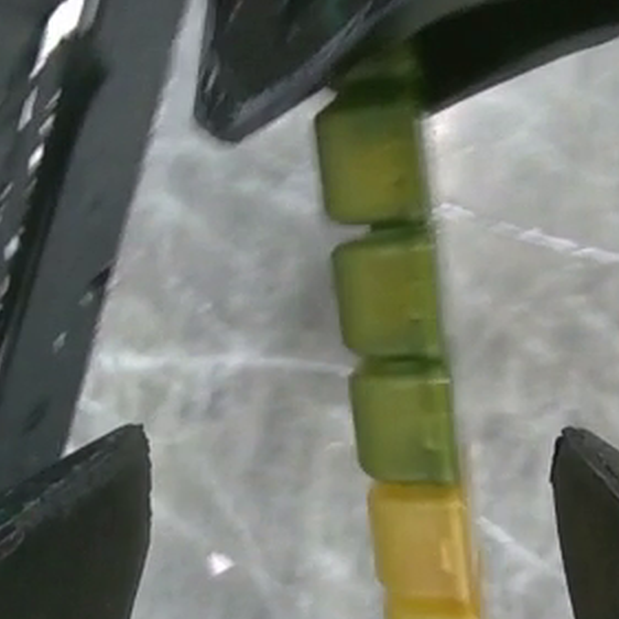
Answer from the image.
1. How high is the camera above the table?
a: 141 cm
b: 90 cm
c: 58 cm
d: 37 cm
d: 37 cm
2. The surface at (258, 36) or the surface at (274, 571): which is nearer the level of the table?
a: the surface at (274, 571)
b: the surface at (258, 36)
a: the surface at (274, 571)
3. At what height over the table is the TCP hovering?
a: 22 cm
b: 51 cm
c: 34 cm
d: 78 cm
a: 22 cm
